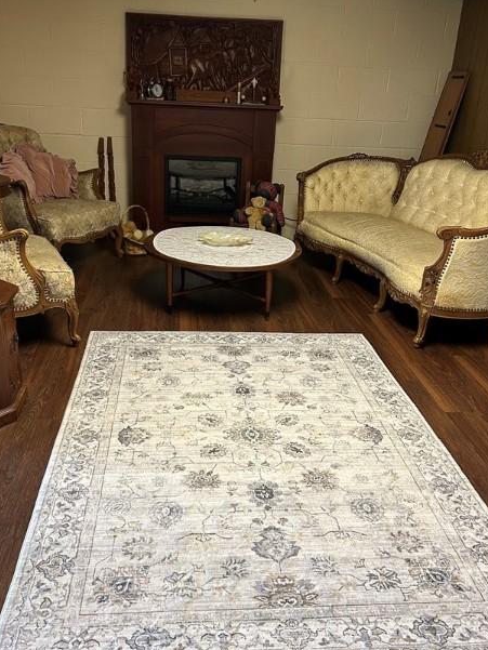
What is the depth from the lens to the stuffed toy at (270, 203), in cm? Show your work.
Edges: (269, 181), (269, 231)
True size across the view ≈ 40.9 cm
Size in pixels = 231 - 181 = 50 px
Focal length ≈ 600 px
Distance = focal length × true size / size in pixels = 600 × 40.9 / 50 = 490.8 cm
